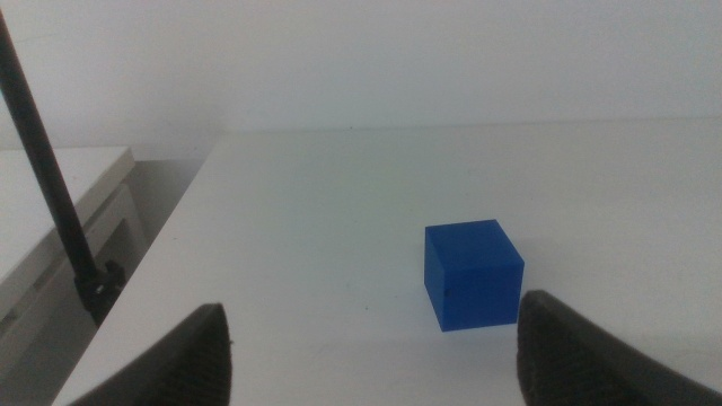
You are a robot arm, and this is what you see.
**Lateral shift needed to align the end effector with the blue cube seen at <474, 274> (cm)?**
Right 6 centimeters.

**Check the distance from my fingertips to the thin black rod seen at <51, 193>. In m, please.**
Around 0.42 meters.

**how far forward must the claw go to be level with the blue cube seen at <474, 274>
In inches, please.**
Around 7 inches.

